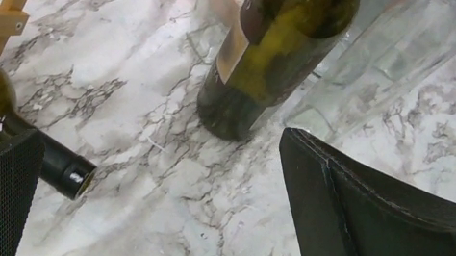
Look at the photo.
Query: Fill the blank with right or left so the sentence is correct for the camera view: 'The gripper is not to the ___ of the bottle seen at (x=300, y=8).'
Result: right
Query: Want the bottle seen at (x=300, y=8) farther from the image centre? Push it from which side, right or left?
Result: left
